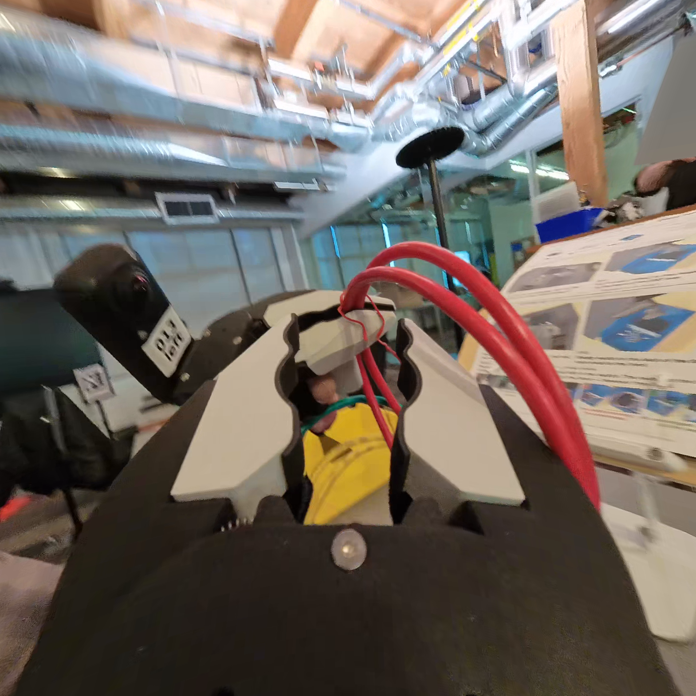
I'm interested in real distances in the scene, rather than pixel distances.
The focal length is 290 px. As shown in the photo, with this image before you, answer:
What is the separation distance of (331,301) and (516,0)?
3138mm

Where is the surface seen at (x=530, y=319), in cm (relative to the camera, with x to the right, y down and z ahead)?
(28.7, -4.4, 46.2)

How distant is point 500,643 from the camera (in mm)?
40

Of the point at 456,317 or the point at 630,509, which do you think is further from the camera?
the point at 630,509

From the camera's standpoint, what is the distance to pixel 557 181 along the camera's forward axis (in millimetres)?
3661

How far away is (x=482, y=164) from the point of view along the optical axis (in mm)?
3731

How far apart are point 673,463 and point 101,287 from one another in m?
0.455

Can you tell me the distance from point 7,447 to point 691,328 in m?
2.632

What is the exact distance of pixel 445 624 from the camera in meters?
0.042

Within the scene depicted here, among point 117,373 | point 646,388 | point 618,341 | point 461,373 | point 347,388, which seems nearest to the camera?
point 461,373

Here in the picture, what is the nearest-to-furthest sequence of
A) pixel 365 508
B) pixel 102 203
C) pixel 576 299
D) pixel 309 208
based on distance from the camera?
pixel 576 299 < pixel 365 508 < pixel 102 203 < pixel 309 208

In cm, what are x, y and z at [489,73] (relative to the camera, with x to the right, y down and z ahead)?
(136.1, -263.3, 281.9)

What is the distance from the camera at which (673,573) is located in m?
0.329

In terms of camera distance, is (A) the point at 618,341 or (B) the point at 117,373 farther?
(B) the point at 117,373

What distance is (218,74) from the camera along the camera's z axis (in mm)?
2324

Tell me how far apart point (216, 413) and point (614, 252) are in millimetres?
600

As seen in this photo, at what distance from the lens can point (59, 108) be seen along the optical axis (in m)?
2.599

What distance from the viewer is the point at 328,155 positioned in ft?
13.578

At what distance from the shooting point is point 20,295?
2757 millimetres

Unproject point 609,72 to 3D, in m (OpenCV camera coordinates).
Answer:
(2.379, -2.501, 2.669)

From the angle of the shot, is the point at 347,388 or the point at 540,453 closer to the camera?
the point at 540,453

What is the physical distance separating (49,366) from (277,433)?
3958 millimetres

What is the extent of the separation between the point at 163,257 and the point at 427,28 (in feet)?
14.236
